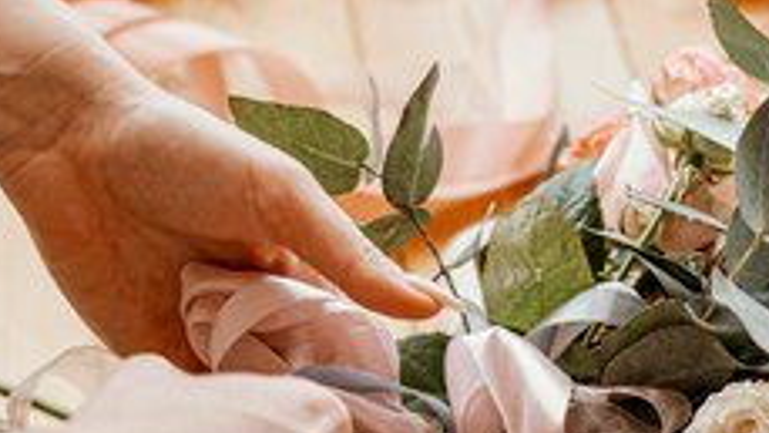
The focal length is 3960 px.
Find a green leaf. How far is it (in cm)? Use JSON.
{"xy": [414, 149], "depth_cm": 157.1}
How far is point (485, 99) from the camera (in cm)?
205.7
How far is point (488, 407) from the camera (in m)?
1.528
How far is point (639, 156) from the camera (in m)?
1.576
